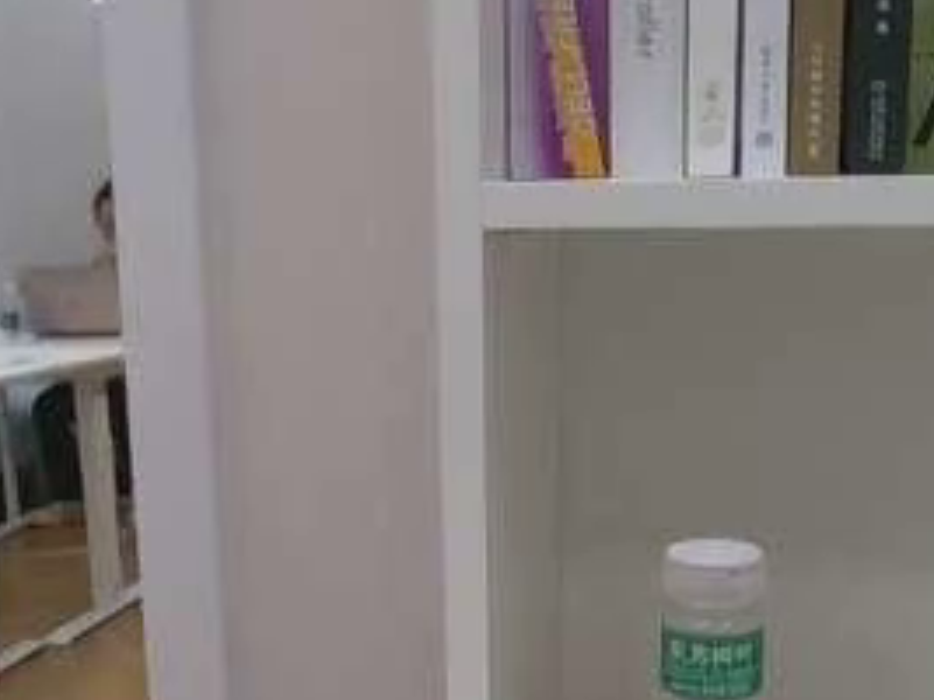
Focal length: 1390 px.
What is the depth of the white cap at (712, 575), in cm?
53.1
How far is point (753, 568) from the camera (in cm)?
53.8
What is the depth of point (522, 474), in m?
0.66
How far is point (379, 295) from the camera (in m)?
0.79
